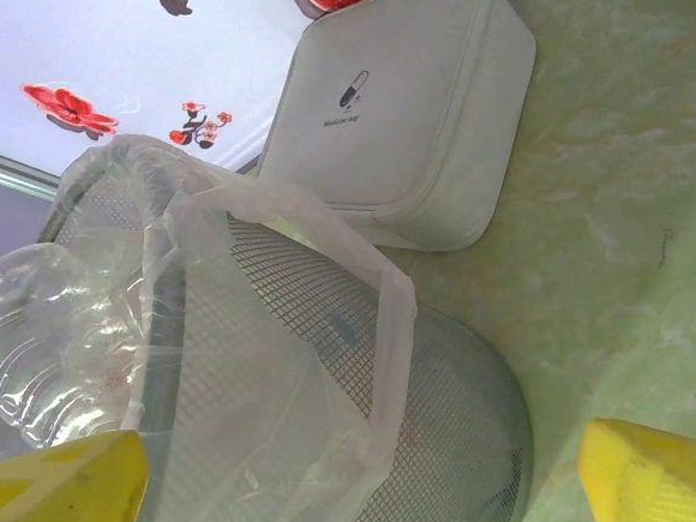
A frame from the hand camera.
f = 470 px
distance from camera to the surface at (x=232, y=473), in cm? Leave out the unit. 12.6
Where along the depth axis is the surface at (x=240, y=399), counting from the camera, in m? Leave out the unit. 0.133
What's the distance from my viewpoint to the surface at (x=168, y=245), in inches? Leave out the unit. 5.6
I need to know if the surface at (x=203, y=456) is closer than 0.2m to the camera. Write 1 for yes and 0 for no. 1
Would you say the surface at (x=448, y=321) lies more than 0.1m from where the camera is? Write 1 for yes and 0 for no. 1
